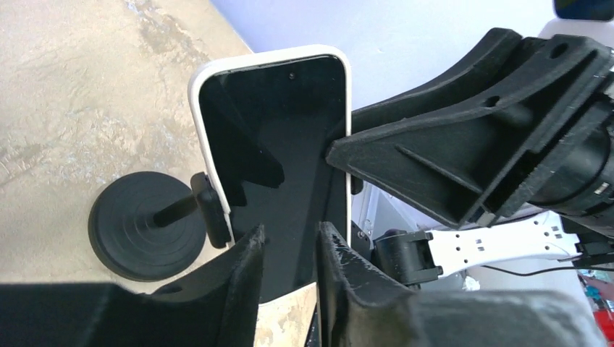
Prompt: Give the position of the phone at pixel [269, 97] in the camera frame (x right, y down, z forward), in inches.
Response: (-0.7, -1.4, 5.4)

